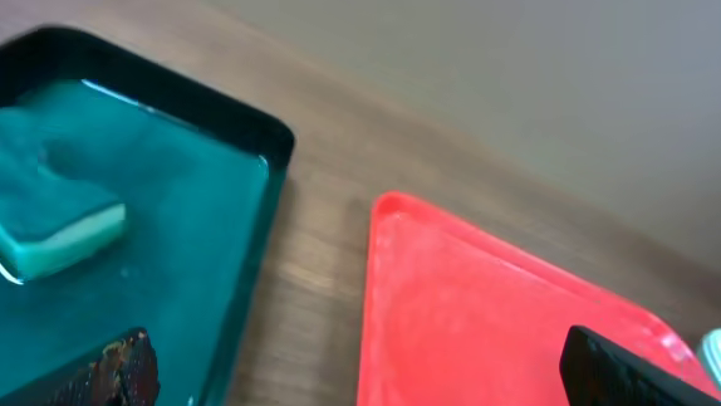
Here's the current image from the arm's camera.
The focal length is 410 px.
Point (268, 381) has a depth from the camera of 22.0cm.
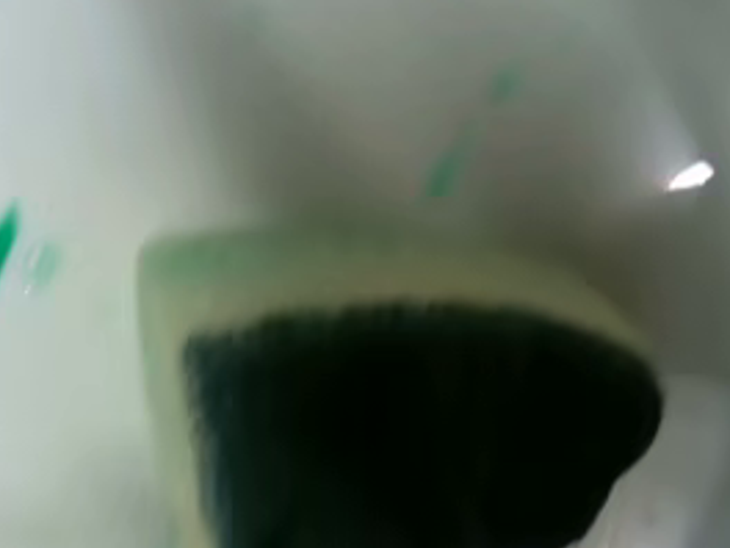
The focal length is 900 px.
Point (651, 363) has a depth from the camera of 13.2cm.
